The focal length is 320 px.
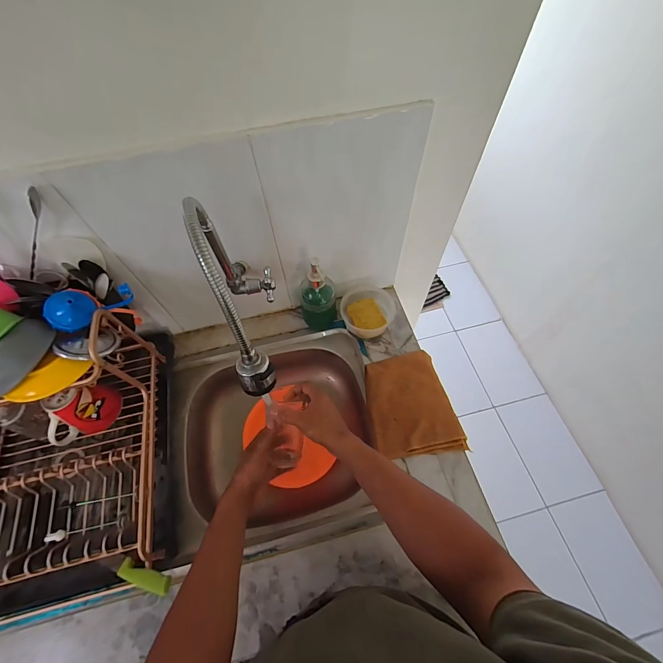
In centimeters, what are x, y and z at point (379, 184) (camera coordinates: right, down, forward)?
(7.7, -23.4, 50.5)

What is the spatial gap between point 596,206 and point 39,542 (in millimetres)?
1554

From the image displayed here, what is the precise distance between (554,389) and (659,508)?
0.491 metres

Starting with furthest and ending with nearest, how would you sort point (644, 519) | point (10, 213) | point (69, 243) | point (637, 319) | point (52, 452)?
point (644, 519)
point (637, 319)
point (52, 452)
point (69, 243)
point (10, 213)

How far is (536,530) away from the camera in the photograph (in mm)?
1286

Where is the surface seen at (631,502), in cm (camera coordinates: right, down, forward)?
(111.4, 63.6, 118.0)

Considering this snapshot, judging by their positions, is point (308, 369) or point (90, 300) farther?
point (308, 369)

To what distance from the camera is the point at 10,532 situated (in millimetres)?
478

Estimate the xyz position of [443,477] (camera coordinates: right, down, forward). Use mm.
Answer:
(200, 262, 569)

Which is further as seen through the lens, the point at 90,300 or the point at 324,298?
the point at 324,298

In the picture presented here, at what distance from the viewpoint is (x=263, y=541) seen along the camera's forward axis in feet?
1.733

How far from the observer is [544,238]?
1.288 meters

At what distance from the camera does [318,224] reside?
551 millimetres

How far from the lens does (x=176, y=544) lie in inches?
20.94

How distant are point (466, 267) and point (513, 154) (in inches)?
21.55

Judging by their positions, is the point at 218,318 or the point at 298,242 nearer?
the point at 298,242

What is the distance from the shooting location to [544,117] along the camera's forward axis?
3.810 feet

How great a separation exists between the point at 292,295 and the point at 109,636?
0.631m

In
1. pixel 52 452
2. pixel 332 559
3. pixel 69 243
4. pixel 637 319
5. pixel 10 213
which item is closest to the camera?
pixel 10 213

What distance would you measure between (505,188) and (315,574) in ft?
5.349

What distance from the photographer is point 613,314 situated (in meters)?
1.002

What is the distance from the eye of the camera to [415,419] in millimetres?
616

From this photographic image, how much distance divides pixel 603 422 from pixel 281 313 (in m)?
1.279
